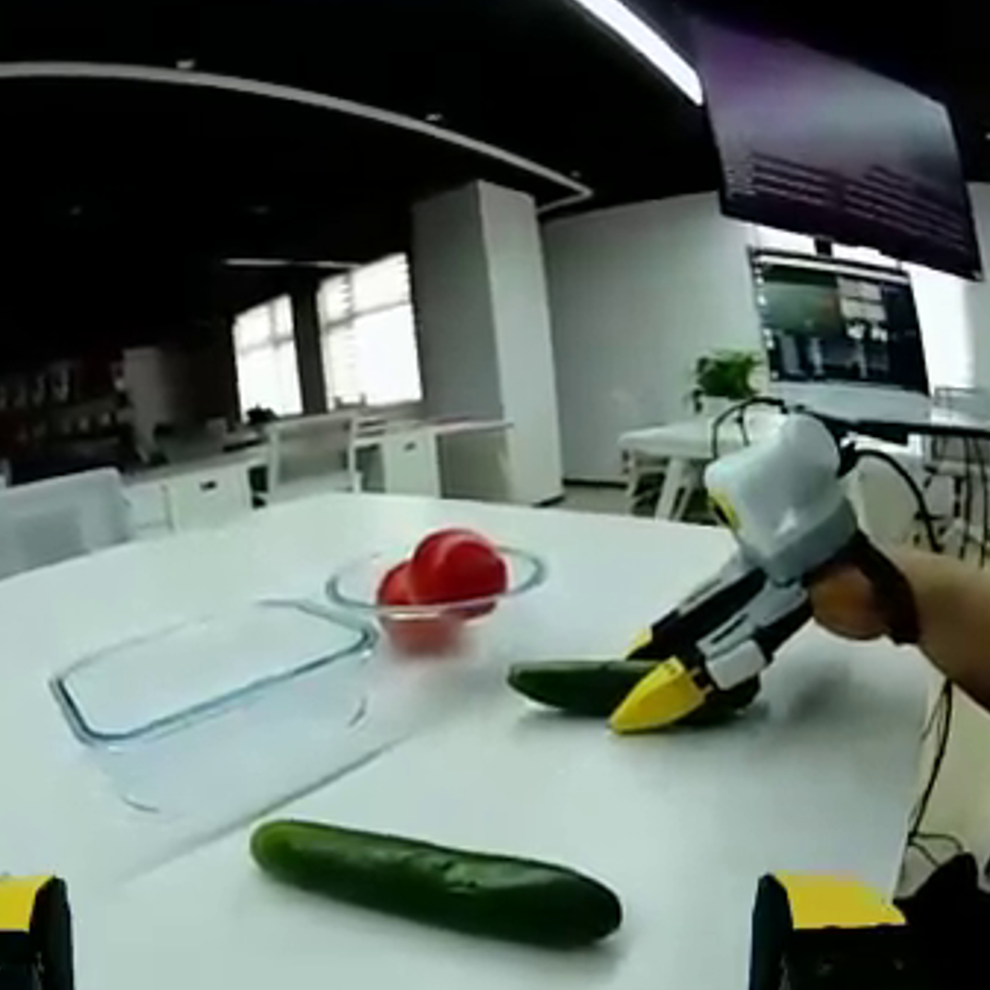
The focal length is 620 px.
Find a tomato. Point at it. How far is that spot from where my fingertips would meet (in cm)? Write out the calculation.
Where the fingertips would meet: at (395, 816), depth ≈ 12.4 cm
Tomato: at (456, 568), depth ≈ 40.7 cm
Forward = object depth - fingertip depth = 40.7 - 12.4 = 28.3 cm
Right of the fingertips ≈ 3.5 cm
Down from the fingertips ≈ -5.7 cm
Distance = sqrt(forward^2 + right^2 + down^2) = sqrt(28.3^2 + 3.5^2 + (-5.7)^2) = 29.1 cm
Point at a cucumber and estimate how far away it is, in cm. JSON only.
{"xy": [483, 894], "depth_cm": 20.7}
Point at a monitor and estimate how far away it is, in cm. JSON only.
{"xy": [835, 151], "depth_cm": 56.3}
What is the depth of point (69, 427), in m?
3.522
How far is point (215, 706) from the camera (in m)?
0.303
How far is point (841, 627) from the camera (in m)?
0.294
